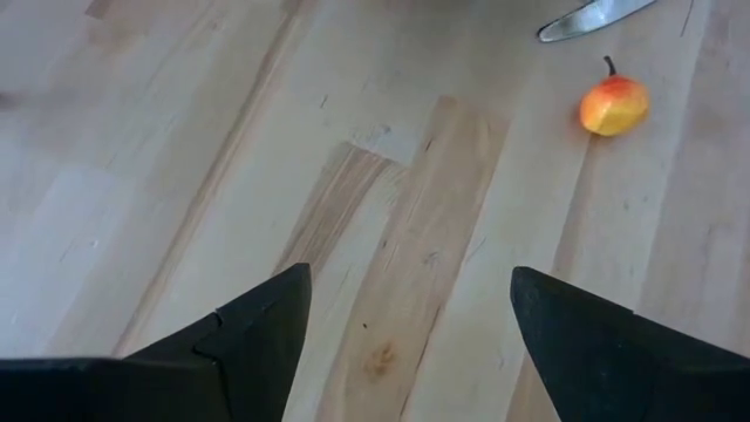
how far do I still have to push forward to be even with the elongated orange-yellow fruit
A) 2.7 in B) 7.9 in C) 5.6 in D) 3.9 in
Answer: D) 3.9 in
Where is the knife @ <577, 22> vertically relative to where my hand is pointing, in the wrist camera image?
A) up by 3.4 in B) down by 3.4 in
Answer: A) up by 3.4 in
How much reach is still needed along the approach axis to get level with the knife @ <577, 22>?
A) 4.2 in B) 6.1 in
Answer: B) 6.1 in
